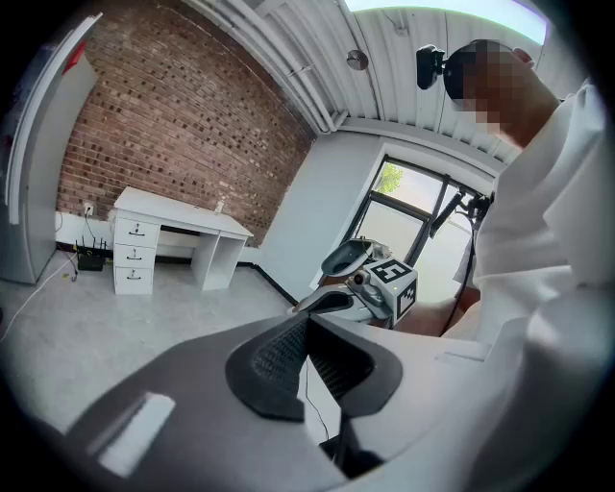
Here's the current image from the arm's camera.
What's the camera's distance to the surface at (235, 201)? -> 6 feet
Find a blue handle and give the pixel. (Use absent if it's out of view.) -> absent
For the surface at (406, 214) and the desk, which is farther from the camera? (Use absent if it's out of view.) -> the surface at (406, 214)
